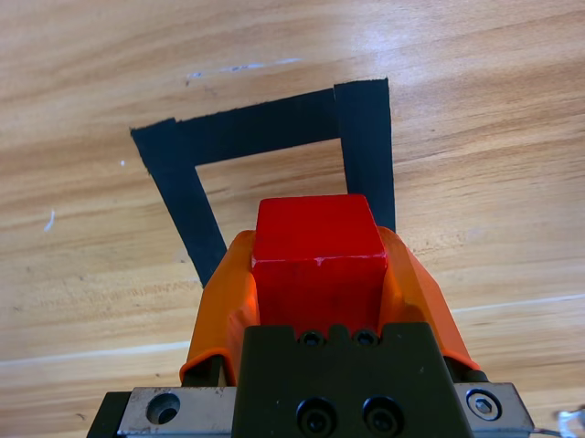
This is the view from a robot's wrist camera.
**The cube near column 318, row 252: less than 5 cm from camera? (Y/N)**
N

**What's the z-distance of point column 435, row 325 from the camera (centimetres)?**
8.8 cm

**Could you check if point column 409, row 40 is closer to the camera than 6 cm? (Y/N)**
N

**Please estimate how far the cube near column 318, row 252 lies from point column 409, row 40. In centimetres, please.**
8.1 cm

**What distance separates point column 555, row 379 from the camera (centimetres)?**
23.1 cm

**Using depth, how far is point column 303, row 320 from point column 435, row 325 (centimetres)?**
4.5 cm

**Compared with point column 358, row 130, is point column 303, row 320 closer to the camera? (Y/N)**
Y

